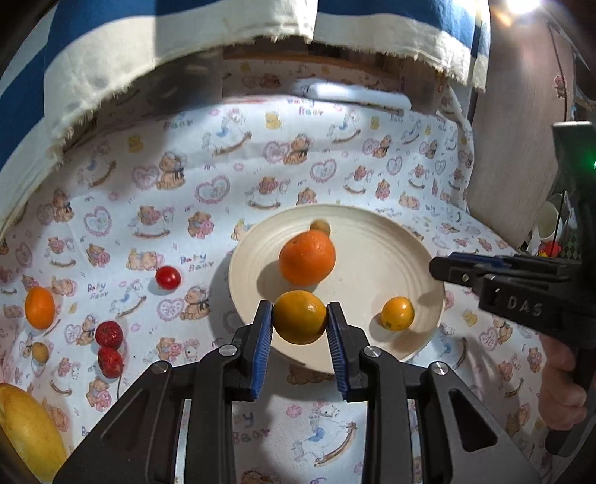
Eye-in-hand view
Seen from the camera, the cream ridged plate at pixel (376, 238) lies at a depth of 9.9 inches.
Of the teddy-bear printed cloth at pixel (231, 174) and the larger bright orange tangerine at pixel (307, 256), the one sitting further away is the teddy-bear printed cloth.
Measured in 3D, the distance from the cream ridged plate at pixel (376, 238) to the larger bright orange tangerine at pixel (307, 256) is 4.5 inches.
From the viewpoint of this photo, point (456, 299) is 7.6 inches away.
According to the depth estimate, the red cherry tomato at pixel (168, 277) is 7.4 inches from the camera.
